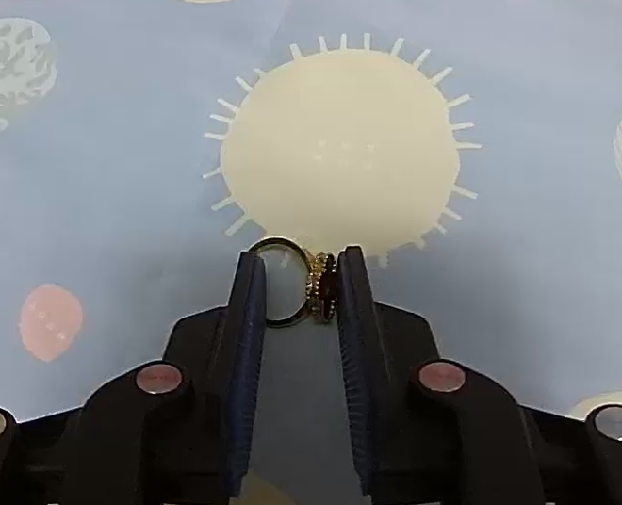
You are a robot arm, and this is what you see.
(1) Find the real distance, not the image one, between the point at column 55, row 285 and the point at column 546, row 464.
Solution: about 0.118 m
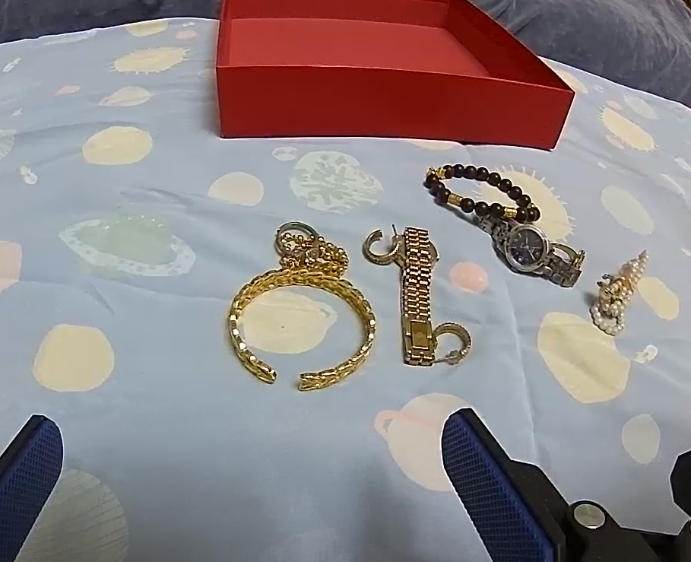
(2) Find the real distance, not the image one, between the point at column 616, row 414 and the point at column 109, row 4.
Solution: about 0.959 m
